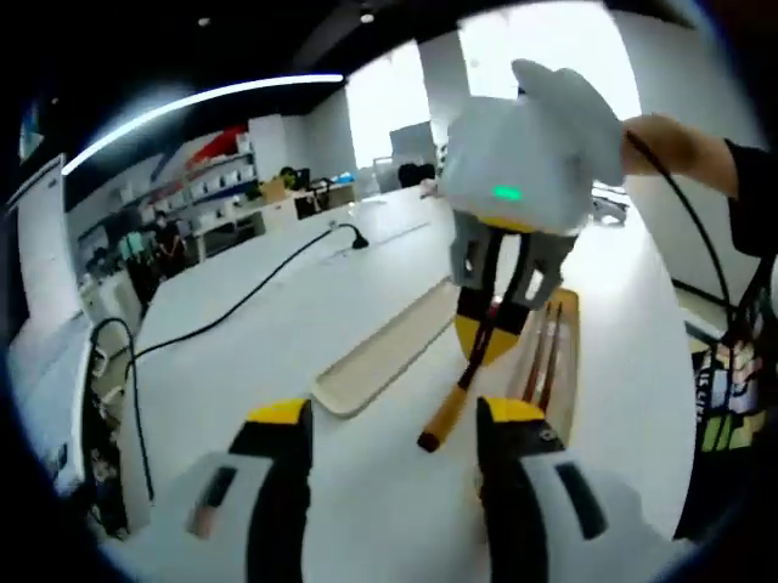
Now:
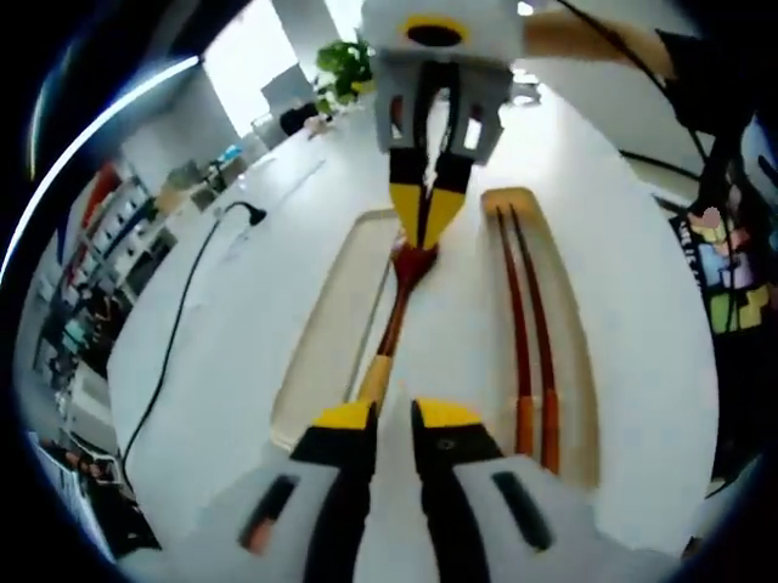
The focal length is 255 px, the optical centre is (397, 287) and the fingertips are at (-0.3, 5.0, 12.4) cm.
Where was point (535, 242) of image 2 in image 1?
[566, 336]
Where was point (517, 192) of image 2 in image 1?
[568, 294]
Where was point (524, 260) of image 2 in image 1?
[553, 346]
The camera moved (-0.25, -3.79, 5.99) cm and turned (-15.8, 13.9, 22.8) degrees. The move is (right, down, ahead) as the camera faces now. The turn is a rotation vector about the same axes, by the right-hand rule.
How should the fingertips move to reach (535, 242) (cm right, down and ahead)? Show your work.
Match in image 1: (566, 336)
Lens distortion: too large to triangulate
Estimated depth: about 18.6 cm
Right of the camera: about 11.4 cm
Down from the camera: about -3.7 cm
From the fingertips = (right, down, depth) - fingertips = (11.4, -3.7, 18.6) - (-0.3, 5.0, 12.4) = (11.7, -8.7, 6.2) cm
Between the fingers? no
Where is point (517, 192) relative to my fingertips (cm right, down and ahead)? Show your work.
Match in image 1: (568, 294)
Lens distortion: too large to triangulate
Estimated depth: about 20.6 cm
Right of the camera: about 11.1 cm
Down from the camera: about -8.8 cm
From the fingertips = (right, down, depth) - fingertips = (11.1, -8.8, 20.6) - (-0.3, 5.0, 12.4) = (11.4, -13.8, 8.2) cm
Between the fingers? no
